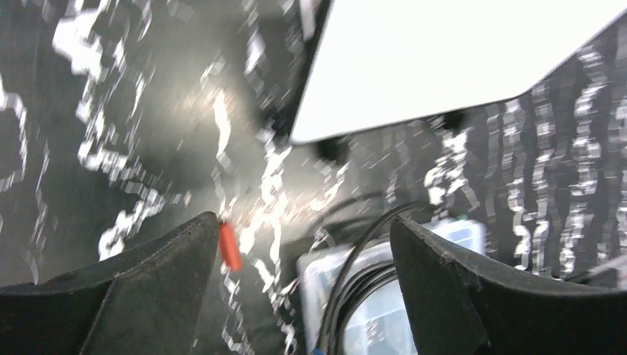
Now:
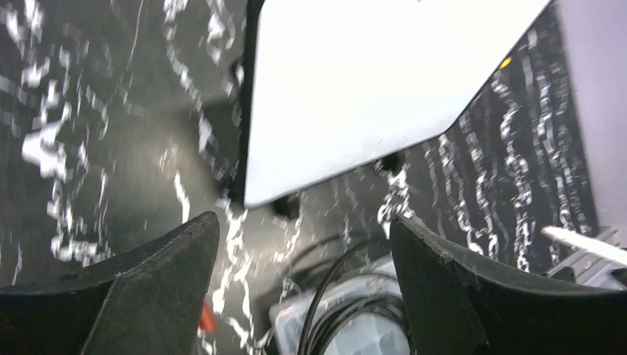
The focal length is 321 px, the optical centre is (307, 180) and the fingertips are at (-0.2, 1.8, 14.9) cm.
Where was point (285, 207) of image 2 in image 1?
[332, 150]
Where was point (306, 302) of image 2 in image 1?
[339, 257]
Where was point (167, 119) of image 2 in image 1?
[215, 29]
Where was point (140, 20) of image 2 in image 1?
out of view
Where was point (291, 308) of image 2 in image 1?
[323, 261]
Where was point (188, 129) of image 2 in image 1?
[236, 45]
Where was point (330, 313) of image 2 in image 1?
[365, 272]
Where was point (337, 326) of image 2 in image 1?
[371, 287]
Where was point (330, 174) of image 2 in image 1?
[385, 123]
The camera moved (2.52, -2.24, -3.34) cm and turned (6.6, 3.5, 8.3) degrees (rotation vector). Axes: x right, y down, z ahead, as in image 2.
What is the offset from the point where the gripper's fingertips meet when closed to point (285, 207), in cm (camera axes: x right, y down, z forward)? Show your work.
Same point in image 1: (332, 150)
Lens distortion: small
Corrected for the turn = (332, 150) rotated by (-6.6, -3.5, -8.3) degrees = (310, 185)
Disparity in x = 310 - 285 = 25 px
Pixels from centre = 310 - 307 = 3 px
Depth = (focal length * move right - pixels from centre * move ahead) / disparity = (321 * 2.52 - 3 * (-3.34)) / 25 = (808.92 - (-10.02)) / 25 = 818.94 / 25 = 32.8 cm
Right of the camera = (x - centre x) * depth / focal length = (285 - 307) * 32.8 / 321 = -2.2 cm
Down from the camera = (y - centre y) * depth / focal length = (207 - 180) * 32.8 / 321 = 2.8 cm
Offset = (right, down, depth) - fingertips = (-2.2, 2.8, 32.8) - (-0.2, 1.8, 14.9) = (-2.0, 1.0, 17.9) cm
Between the fingers? no
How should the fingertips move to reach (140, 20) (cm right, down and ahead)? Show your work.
Same point in image 1: out of view, so can't triangulate
Depth by eye: about 28.8 cm
Right of the camera: about -15.2 cm
Down from the camera: about -14.6 cm
Offset = (right, down, depth) - fingertips = (-15.2, -14.6, 28.8) - (-0.2, 1.8, 14.9) = (-15.0, -16.4, 13.9) cm
Between the fingers? no
